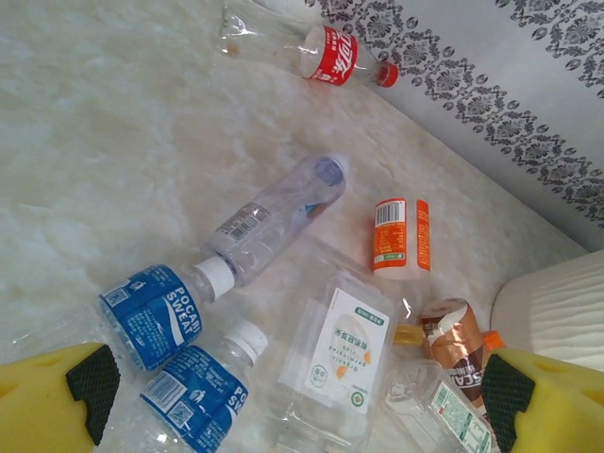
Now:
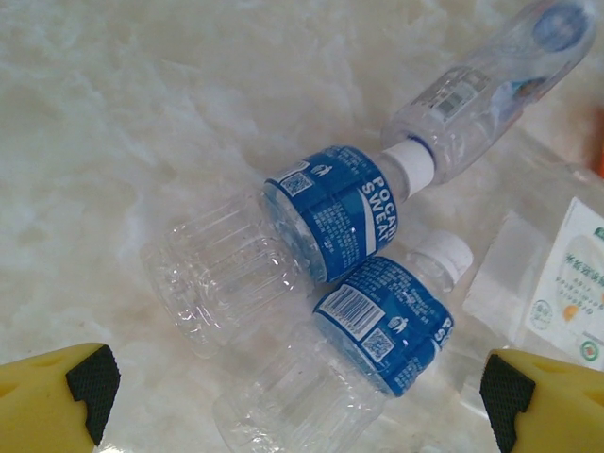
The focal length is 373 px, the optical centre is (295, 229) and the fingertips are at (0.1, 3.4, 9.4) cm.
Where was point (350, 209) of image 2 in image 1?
[157, 312]
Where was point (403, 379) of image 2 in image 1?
[205, 440]
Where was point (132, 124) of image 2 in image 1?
out of view
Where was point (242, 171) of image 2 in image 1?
[86, 287]
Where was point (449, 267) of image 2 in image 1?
[246, 348]
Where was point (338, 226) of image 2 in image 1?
[147, 325]
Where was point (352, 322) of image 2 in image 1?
[161, 399]
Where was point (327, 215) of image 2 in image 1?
[137, 319]
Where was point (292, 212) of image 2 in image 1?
[112, 318]
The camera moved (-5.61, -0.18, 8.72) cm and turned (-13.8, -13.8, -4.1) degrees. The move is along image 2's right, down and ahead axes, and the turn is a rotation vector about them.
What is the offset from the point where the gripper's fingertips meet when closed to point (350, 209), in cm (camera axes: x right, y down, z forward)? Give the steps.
In image 1: (157, 312)
Lens distortion: small
Without the rotation = (157, 312) rotated by (13.8, 13.8, 4.1) degrees = (253, 212)
Parallax in x = 253 - 350 = -97 px
Pixels from centre = 253 - 295 = -42 px
Depth = (focal length * move right - pixels from centre * move ahead) / parallax = (373 * (-5.61) - (-42) * 8.72) / (-97) = (-2092.53 - (-366.24)) / (-97) = -1726.29 / (-97) = 17.8 cm
Right of the camera = (x - centre x) * depth / focal length = (350 - 295) * 17.8 / 373 = 2.6 cm
Down from the camera = (y - centre y) * depth / focal length = (209 - 229) * 17.8 / 373 = -1.0 cm
Offset = (right, down, depth) - fingertips = (2.6, -1.0, 17.8) - (0.1, 3.4, 9.4) = (2.5, -4.4, 8.4) cm
Would closing now pinch that exact spot? no
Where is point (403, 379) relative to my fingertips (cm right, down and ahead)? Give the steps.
In image 1: (205, 440)
Lens distortion: small
Without the rotation = (205, 440) rotated by (13.8, 13.8, 4.1) degrees = (291, 326)
Parallax in x = 291 - 403 = -112 px
Pixels from centre = 291 - 295 = -4 px
Depth = (focal length * move right - pixels from centre * move ahead) / parallax = (373 * (-5.61) - (-4) * 8.72) / (-112) = (-2092.53 - (-34.88)) / (-112) = -2057.65 / (-112) = 18.4 cm
Right of the camera = (x - centre x) * depth / focal length = (403 - 295) * 18.4 / 373 = 5.3 cm
Down from the camera = (y - centre y) * depth / focal length = (379 - 229) * 18.4 / 373 = 7.4 cm
Offset = (right, down, depth) - fingertips = (5.3, 7.4, 18.4) - (0.1, 3.4, 9.4) = (5.2, 4.0, 9.0) cm
Would closing now pinch that exact spot? no
